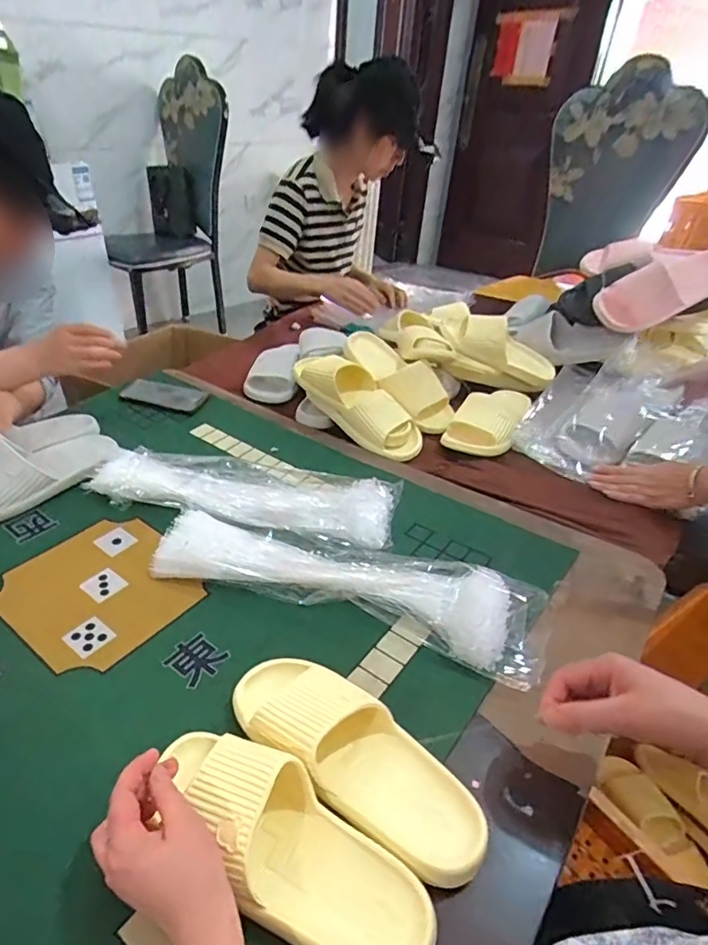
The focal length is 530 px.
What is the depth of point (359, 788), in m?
0.441
